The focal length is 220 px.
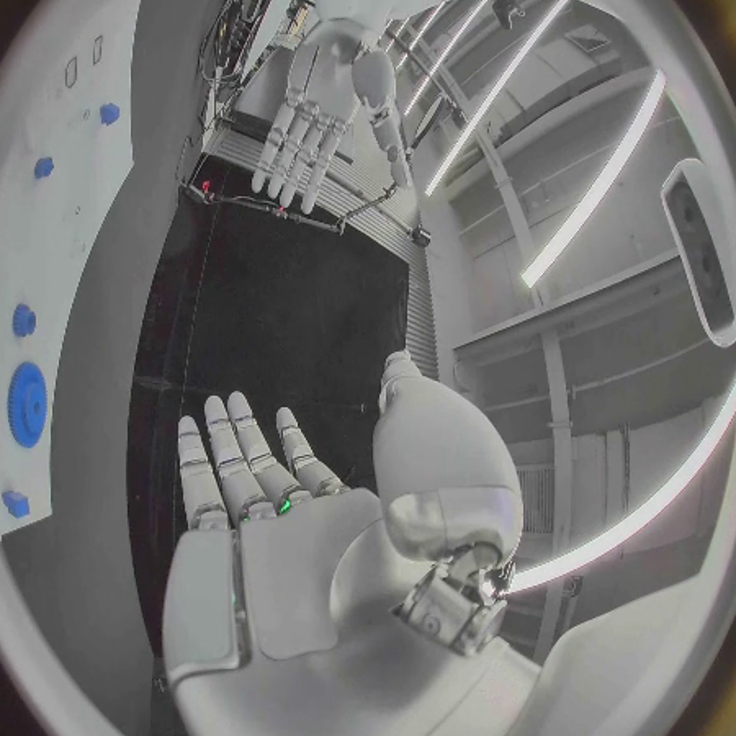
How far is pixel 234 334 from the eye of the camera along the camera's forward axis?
2.519 ft

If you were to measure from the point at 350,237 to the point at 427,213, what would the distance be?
1.621 metres

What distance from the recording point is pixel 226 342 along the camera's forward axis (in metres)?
0.747

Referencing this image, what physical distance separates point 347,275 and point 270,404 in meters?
0.666

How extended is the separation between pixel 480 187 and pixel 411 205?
1.621 m

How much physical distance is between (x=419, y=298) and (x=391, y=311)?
1.873 feet

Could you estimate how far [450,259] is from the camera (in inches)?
94.53

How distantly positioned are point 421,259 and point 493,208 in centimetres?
171.9

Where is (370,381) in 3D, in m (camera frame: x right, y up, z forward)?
(0.013, -0.061, 1.202)

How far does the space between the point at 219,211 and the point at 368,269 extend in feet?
2.702

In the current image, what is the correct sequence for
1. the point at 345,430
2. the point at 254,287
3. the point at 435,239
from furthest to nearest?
1. the point at 435,239
2. the point at 345,430
3. the point at 254,287

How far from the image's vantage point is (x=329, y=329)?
1.061 metres

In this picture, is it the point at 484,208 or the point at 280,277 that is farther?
the point at 484,208

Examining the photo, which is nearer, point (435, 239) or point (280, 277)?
point (280, 277)

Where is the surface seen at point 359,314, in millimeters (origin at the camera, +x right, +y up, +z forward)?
(-49, 233, 1190)

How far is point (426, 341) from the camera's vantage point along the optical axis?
1815 millimetres

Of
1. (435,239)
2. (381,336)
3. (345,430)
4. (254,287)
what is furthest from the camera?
(435,239)

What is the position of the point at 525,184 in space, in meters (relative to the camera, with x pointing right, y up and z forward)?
(2.072, 1.878, 2.052)

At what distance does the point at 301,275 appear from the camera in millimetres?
965

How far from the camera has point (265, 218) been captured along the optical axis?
841 millimetres

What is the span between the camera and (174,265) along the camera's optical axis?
0.599 meters

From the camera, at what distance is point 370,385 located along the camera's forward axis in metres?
1.198
